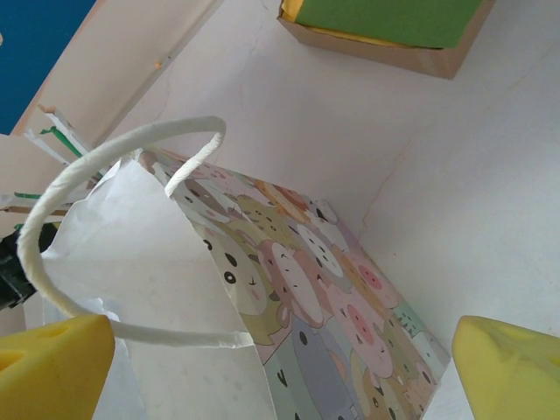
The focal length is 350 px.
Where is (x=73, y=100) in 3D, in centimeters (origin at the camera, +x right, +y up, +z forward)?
(-38.0, 20.4, 63.4)

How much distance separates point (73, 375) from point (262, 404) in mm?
246

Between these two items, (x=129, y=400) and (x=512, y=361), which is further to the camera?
(x=129, y=400)

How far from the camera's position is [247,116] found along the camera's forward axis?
1.599 feet

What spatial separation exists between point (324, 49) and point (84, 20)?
381mm

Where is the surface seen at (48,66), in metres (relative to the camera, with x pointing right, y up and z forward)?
(-0.380, 0.238, 0.563)

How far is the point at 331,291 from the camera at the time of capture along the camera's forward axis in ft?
0.704

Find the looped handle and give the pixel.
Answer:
(114,149)

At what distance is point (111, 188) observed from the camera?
0.210 metres

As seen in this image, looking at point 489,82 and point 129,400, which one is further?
point 489,82

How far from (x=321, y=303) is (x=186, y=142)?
0.433 meters

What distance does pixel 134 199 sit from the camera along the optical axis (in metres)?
0.228

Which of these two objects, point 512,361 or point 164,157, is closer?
point 512,361

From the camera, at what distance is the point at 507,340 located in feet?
0.245

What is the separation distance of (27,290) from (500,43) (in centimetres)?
52.3

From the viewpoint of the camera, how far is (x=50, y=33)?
52.2 cm

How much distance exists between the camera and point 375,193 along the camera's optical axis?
374 millimetres

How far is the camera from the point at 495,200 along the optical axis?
12.26 inches
